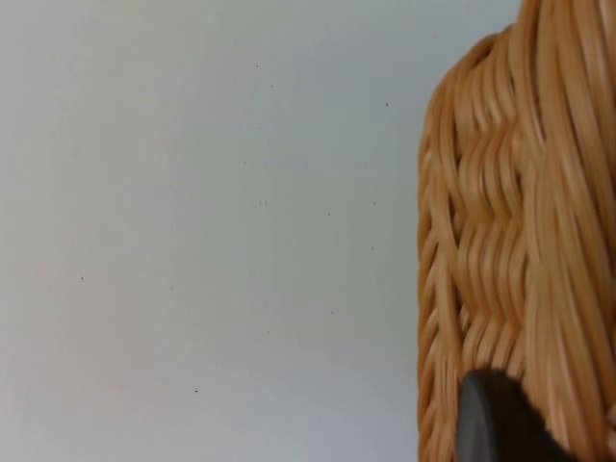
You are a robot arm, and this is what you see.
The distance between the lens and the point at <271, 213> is 11.2 inches.
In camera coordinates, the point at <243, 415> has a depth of 11.0 inches.
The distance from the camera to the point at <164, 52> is 10.5 inches.
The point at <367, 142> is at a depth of 12.1 inches.
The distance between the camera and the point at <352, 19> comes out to 12.0 inches.
